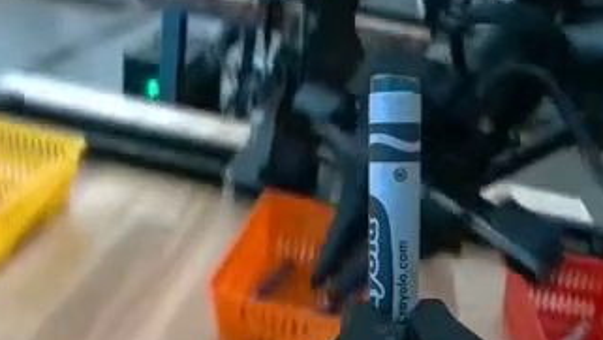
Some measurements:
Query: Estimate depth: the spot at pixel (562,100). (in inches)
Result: 11.6 inches
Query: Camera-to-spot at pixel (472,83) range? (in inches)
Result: 12.1 inches
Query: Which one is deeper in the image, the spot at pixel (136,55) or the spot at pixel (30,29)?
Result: The spot at pixel (30,29)
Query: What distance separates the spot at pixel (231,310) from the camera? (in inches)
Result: 15.8 inches
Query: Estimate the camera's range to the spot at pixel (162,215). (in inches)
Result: 22.8 inches
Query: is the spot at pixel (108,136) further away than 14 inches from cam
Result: Yes
